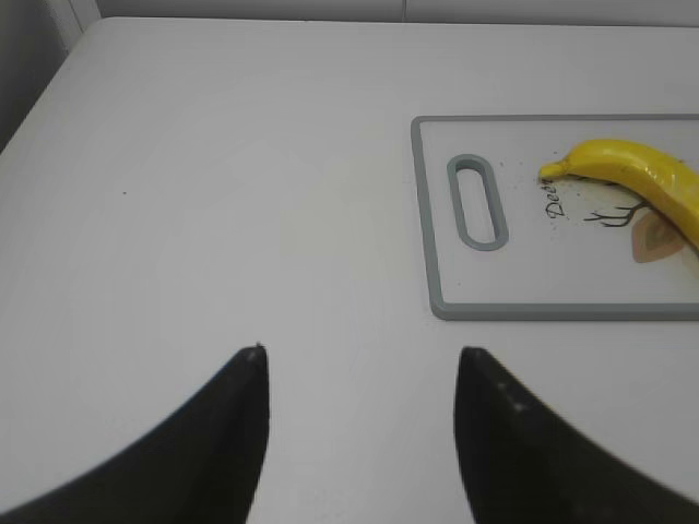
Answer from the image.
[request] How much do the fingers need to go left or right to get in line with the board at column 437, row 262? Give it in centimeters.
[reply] The side-to-side move that centers the gripper on the board at column 437, row 262 is 6.1 cm to the right.
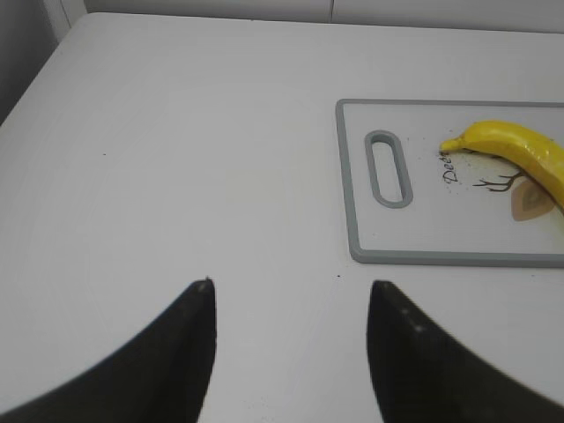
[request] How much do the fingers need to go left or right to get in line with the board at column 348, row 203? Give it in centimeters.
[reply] The side-to-side move that centers the gripper on the board at column 348, row 203 is 5.9 cm to the right.
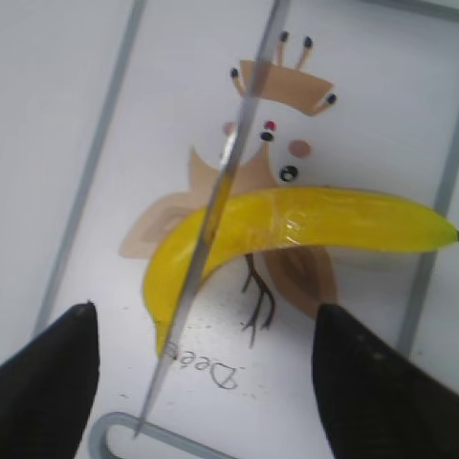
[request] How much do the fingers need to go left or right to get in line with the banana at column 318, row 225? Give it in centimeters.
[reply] The side-to-side move that centers the gripper on the banana at column 318, row 225 is 6.4 cm to the right.
